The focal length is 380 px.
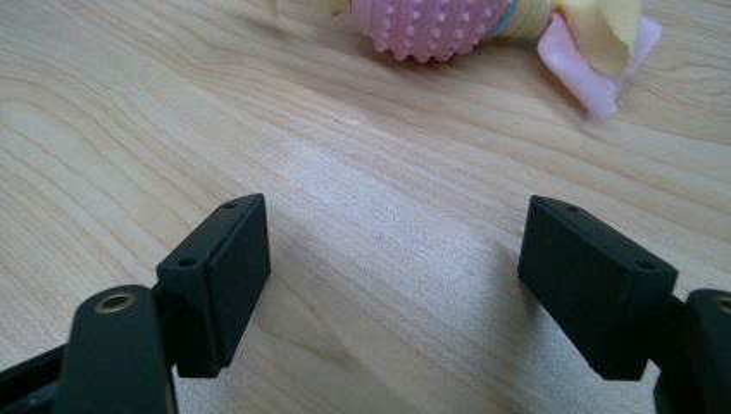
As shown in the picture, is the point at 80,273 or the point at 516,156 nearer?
the point at 80,273

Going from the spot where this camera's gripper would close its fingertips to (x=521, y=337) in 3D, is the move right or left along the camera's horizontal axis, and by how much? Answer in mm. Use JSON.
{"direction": "right", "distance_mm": 31}

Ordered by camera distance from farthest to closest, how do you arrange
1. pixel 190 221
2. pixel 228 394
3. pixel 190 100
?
pixel 190 100 > pixel 190 221 > pixel 228 394

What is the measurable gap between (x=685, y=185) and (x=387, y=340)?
0.107 meters

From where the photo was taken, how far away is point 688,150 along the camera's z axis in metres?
0.124

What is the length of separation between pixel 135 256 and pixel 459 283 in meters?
0.091

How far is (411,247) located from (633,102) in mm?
101

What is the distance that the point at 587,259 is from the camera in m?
0.068

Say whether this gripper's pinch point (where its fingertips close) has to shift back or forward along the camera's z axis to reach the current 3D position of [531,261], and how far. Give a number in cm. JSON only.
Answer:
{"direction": "back", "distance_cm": 2.3}

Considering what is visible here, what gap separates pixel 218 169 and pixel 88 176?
0.040 meters

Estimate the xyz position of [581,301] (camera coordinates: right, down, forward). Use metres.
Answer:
(0.041, 0.018, 0.070)

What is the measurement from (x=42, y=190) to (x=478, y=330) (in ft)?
0.444

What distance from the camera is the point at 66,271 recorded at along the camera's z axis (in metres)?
0.103

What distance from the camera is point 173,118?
0.129 meters

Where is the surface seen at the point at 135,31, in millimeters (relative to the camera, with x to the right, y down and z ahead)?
(-93, -71, 151)

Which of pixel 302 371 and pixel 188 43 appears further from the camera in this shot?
pixel 188 43

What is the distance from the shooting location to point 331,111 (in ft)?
0.429

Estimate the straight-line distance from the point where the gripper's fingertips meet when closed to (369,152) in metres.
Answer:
0.027

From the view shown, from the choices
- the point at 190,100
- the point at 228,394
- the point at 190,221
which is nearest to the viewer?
the point at 228,394

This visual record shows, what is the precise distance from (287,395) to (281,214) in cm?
4.9

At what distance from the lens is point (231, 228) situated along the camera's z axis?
73 mm

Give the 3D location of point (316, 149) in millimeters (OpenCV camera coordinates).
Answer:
(-16, -19, 123)

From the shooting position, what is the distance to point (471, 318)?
0.321 ft

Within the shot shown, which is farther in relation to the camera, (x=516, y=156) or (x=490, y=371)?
(x=516, y=156)

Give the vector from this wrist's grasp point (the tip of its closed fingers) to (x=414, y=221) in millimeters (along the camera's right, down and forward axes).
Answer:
(6, -2, -1)

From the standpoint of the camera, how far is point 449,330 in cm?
9.6

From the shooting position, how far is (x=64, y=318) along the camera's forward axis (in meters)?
0.097
